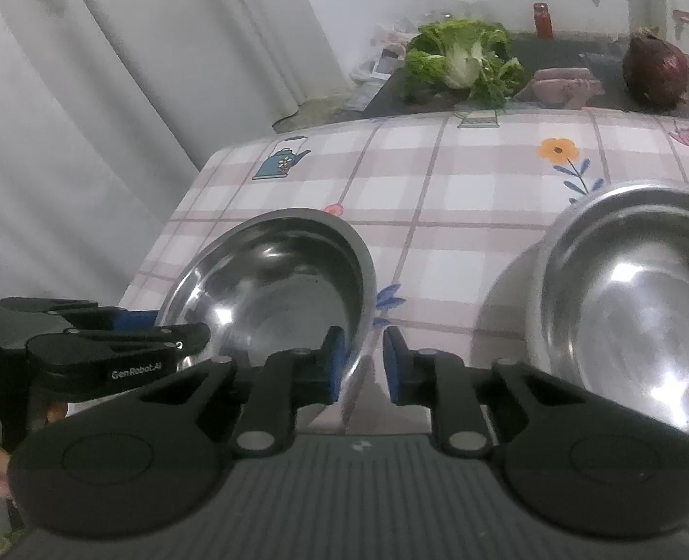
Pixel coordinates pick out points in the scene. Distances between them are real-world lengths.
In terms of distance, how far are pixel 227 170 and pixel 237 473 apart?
435 mm

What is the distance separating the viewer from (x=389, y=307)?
0.755 feet

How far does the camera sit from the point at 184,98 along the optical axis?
1105mm

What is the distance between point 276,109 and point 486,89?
4.449ft

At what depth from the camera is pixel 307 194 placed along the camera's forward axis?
33.2 centimetres

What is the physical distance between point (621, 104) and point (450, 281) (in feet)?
1.167

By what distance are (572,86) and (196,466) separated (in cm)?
53.0

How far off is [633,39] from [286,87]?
1.506 m

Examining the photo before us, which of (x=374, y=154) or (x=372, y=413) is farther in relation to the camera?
(x=374, y=154)

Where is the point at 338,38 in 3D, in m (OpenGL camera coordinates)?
(-0.037, 1.072, -1.350)

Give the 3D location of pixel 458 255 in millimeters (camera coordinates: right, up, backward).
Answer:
(75, 16, -230)

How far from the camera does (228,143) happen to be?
4.357 ft

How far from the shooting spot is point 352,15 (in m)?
1.376

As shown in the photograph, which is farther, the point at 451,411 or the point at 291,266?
the point at 291,266

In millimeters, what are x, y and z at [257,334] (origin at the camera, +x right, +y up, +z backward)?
(-52, -33, -210)

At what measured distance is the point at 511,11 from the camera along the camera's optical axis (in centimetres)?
124.2

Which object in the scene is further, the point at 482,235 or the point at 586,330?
the point at 482,235

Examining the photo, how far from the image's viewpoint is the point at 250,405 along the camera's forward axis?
0.071 metres

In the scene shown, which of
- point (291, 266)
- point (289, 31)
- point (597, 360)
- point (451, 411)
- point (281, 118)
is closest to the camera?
point (451, 411)

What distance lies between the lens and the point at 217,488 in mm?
46

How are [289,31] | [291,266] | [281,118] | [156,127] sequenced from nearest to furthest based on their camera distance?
[291,266] < [156,127] < [289,31] < [281,118]

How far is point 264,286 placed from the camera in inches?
8.61

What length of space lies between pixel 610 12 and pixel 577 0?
0.576 feet
